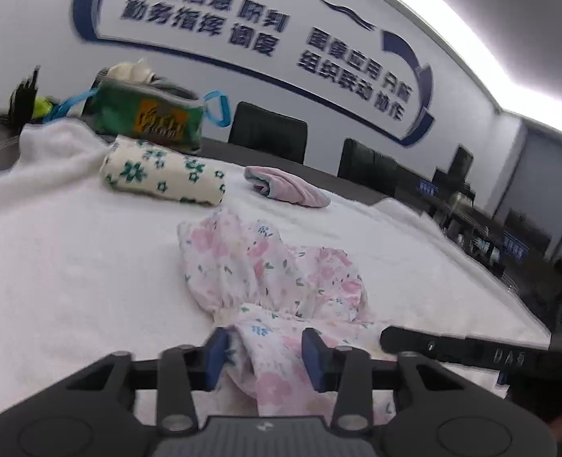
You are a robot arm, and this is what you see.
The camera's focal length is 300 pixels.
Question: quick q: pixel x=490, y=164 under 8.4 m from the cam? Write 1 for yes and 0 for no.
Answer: 1

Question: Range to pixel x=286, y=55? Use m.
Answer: 2.386 m

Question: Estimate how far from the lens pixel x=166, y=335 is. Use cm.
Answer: 17.6 cm

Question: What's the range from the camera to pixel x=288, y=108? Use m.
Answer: 2.642 m

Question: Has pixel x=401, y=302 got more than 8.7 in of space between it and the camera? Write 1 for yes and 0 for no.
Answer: 1

